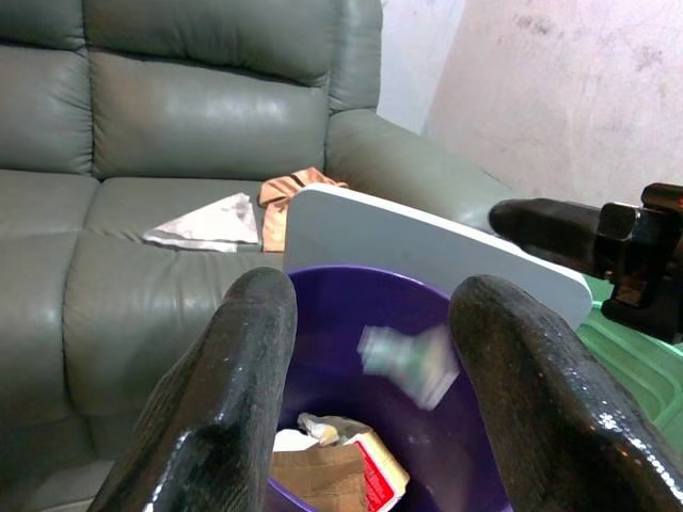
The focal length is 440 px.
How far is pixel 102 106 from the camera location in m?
0.914

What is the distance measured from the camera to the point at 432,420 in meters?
0.513

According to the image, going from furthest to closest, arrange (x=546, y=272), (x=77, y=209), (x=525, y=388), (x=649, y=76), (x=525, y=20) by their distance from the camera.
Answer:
1. (x=525, y=20)
2. (x=649, y=76)
3. (x=77, y=209)
4. (x=546, y=272)
5. (x=525, y=388)

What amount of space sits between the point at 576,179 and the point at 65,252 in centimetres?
112.9

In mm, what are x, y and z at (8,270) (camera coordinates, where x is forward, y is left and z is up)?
(599, 468, -25)

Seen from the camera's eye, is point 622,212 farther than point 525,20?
No

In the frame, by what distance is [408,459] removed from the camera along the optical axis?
546 millimetres

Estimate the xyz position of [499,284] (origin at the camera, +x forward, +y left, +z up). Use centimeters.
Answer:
(9.2, -3.3, -0.7)

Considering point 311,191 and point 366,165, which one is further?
point 366,165

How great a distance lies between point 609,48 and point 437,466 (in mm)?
1046

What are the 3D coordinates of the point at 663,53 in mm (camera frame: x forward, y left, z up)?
(924, -685, 427)

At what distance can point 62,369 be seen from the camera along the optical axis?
57.4 centimetres

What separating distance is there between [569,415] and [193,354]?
55 mm

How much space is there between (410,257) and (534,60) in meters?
0.984

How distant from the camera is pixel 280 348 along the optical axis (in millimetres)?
80

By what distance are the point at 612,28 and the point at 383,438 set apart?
1.076 m

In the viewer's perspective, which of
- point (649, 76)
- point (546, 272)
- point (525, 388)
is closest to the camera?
point (525, 388)

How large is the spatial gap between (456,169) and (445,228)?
0.452 metres

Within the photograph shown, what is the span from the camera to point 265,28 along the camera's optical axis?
0.976 meters

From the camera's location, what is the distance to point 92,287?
610 millimetres

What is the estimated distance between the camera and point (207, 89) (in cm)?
97.8

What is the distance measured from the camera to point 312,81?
110.1 centimetres

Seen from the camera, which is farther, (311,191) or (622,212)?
(311,191)
